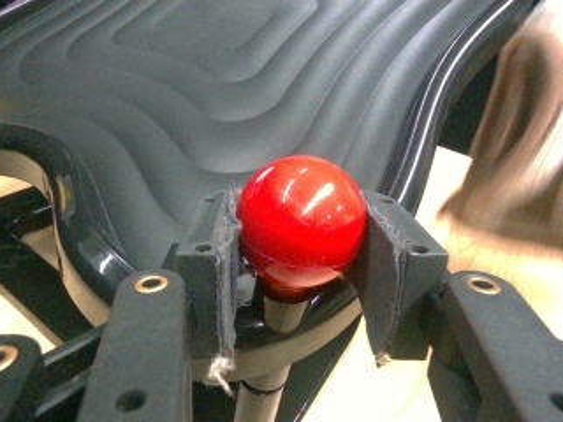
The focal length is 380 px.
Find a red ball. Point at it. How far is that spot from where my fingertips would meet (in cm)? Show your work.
Where the fingertips would meet: pixel (291, 236), depth: about 11.4 cm
Red ball: pixel (301, 206), depth: about 8.5 cm
Ahead = object depth - fingertip depth = 8.5 - 11.4 = -2.9 cm
Right of the fingertips: about 0.0 cm
Down from the fingertips: about -0.9 cm
Distance = sqrt(ahead^2 + right^2 + down^2) = sqrt((-2.9)^2 + 0.0^2 + (-0.9)^2) = 3.0 cm
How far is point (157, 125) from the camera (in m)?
0.186
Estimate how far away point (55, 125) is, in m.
0.187
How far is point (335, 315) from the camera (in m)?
0.113
